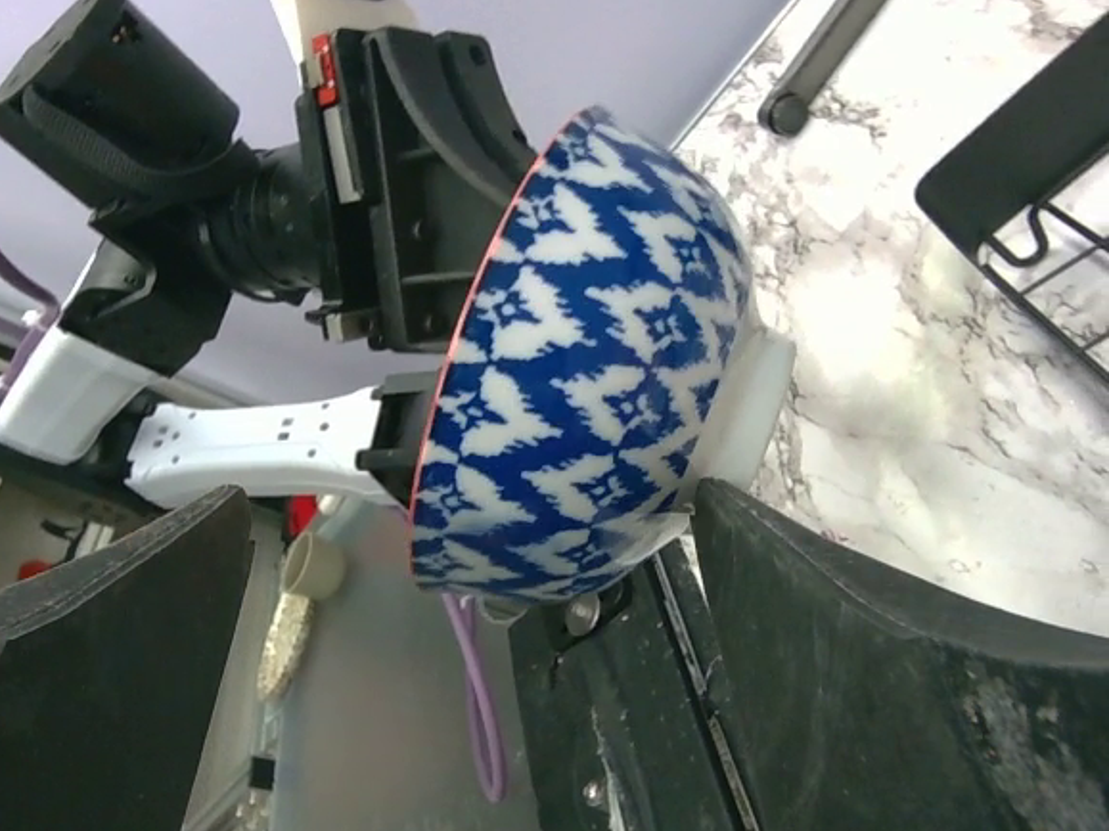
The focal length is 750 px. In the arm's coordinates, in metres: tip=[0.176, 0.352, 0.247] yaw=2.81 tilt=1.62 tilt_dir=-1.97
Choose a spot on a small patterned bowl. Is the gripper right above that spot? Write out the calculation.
Small patterned bowl: pixel (608, 316)
Going straight down, the gripper lands at: (1028, 753)
Offset right in the picture ~ 0.045 m, ignoring height (the point only appears left of the landing spot because of the viewpoint)
Offset up in the picture ~ 0.011 m
Picture right, in the arm's axes = (cos(yaw), sin(yaw)) = (cos(2.81), sin(2.81)) = (-0.946, 0.326)
Picture up, in the arm's axes = (-sin(yaw), cos(yaw)) = (-0.326, -0.946)
Move = offset right * picture right + offset up * picture up = 0.045 * (-0.946, 0.326) + 0.011 * (-0.326, -0.946) = (-0.046, 0.004) m
Target = tip + move = (0.176, 0.352) + (-0.046, 0.004) = (0.130, 0.356) m
Distance to move = sqrt((-0.046)**2 + 0.004**2) = 0.046 m
Lined up (within 0.02 m)? 0.046 >= 0.02, so no
